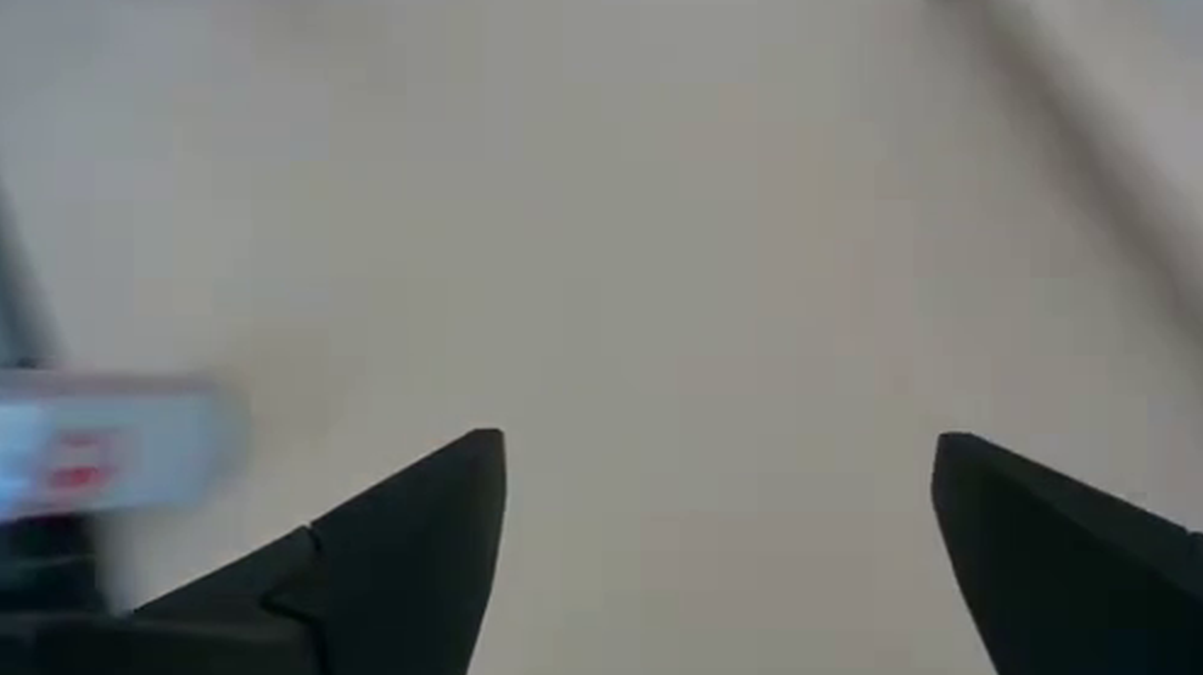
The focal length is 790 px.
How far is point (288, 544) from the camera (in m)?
0.07
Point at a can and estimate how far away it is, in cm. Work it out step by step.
Pixel: (25, 444)
Endpoints: (45, 372), (59, 513)
Size in pixels = √((59 − 45)² + (513 − 372)²) = 142 px
Actual size ≈ 6.0 cm
Distance from the camera = focal length × actual size / size in pixels = 790 × 6.0 / 142 = 33.4 cm
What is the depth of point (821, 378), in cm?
32.2
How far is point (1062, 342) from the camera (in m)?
0.30
